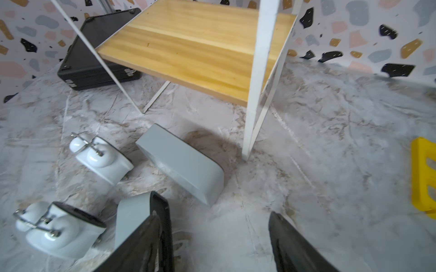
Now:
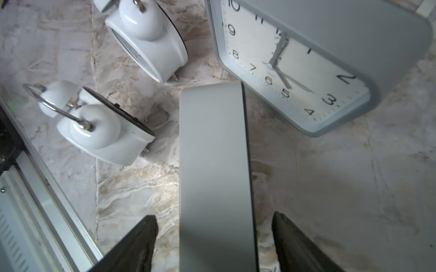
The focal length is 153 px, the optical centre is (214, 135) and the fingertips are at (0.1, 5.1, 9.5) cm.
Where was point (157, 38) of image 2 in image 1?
[110, 163]
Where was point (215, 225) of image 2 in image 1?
out of view
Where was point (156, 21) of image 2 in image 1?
[110, 157]
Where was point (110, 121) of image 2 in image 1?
[72, 226]
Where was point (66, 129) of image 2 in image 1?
[35, 239]
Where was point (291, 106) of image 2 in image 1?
[195, 191]
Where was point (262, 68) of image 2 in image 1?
[176, 172]
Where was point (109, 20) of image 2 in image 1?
[77, 156]
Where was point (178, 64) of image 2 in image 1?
[127, 170]
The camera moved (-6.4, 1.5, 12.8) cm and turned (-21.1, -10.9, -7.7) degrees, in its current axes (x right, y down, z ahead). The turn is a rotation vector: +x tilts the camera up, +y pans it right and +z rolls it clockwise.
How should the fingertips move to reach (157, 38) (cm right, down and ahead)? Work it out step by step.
In image 1: (110, 163)
Lens distortion: small, but non-square pixels can throw off triangulation
Depth by eye ≈ 15.1 cm
Right of the camera ≈ -5.7 cm
Down from the camera ≈ -9.0 cm
From the fingertips = (right, down, depth) − fingertips = (-5.7, -9.0, 15.1) − (0.1, 5.1, 9.5) = (-5.8, -14.1, 5.6) cm
Would the fingertips close on that exact spot? no
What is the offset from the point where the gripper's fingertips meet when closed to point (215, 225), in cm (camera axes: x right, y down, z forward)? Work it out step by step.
In image 1: out of view, so can't triangulate
Depth by eye ≈ 7.7 cm
Right of the camera ≈ 0.0 cm
Down from the camera ≈ 4.3 cm
From the fingertips = (right, down, depth) − fingertips = (0.0, 4.3, 7.7) − (0.1, 5.1, 9.5) = (-0.1, -0.8, -1.8) cm
Would the fingertips close on that exact spot? maybe
